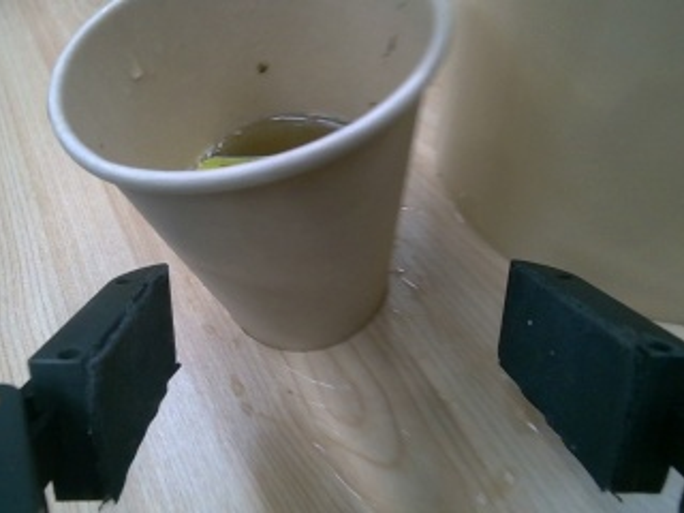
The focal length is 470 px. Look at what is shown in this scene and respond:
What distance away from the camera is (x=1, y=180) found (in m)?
0.19

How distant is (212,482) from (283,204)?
0.08m

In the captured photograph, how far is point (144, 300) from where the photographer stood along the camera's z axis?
78 mm

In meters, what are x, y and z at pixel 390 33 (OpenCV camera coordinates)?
(0.010, -0.049, 0.102)

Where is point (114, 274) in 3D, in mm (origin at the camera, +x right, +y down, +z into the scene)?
(-80, 6, 156)

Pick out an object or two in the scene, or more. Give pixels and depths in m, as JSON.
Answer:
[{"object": "tan paper cup", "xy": [270, 182], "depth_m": 0.064}]

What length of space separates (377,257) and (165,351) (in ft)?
0.17

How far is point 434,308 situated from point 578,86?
0.229 ft

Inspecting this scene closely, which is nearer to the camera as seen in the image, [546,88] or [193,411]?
[546,88]

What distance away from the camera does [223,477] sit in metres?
0.12

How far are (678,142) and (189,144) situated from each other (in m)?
0.11

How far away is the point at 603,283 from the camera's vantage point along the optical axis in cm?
12.9

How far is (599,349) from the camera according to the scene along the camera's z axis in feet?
0.24

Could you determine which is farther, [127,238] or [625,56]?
[127,238]

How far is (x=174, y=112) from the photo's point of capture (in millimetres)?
114

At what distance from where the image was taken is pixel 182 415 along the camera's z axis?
0.13m

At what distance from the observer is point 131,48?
9.8 cm

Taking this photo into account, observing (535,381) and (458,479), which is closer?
(535,381)
